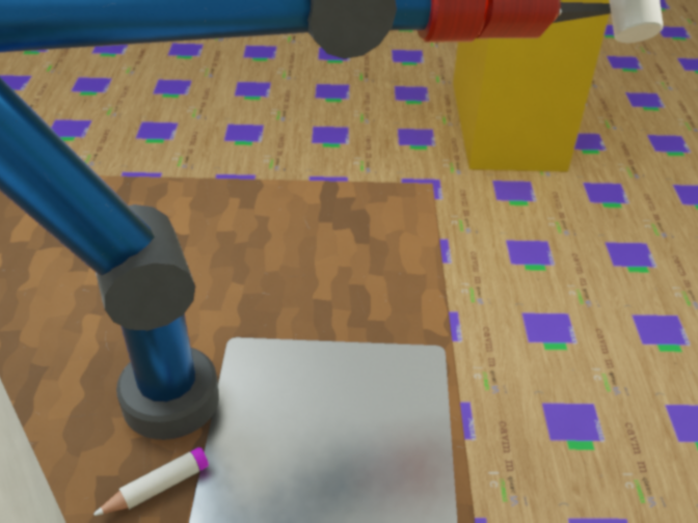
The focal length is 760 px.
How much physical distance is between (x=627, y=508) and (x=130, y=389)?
1.220m

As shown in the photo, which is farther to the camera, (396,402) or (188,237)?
(188,237)

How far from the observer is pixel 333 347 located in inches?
31.02

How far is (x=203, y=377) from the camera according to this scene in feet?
2.334

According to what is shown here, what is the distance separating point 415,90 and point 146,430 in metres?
2.287

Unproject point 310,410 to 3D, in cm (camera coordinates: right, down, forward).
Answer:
(-3.7, 14.3, 72.8)

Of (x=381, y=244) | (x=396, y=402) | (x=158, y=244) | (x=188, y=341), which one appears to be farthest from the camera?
(x=381, y=244)

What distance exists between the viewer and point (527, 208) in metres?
2.292

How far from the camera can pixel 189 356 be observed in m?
0.683

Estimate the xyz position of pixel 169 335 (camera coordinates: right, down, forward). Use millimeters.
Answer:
(-150, 62, 640)

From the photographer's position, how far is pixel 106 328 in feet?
2.633

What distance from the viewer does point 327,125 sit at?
2609mm

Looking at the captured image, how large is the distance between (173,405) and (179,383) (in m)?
0.022

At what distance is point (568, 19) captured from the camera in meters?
0.654

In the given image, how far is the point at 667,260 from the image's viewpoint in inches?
83.71

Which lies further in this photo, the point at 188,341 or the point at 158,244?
the point at 188,341

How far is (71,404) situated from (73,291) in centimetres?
15.7

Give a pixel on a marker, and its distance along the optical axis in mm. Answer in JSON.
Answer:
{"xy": [156, 482], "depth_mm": 650}
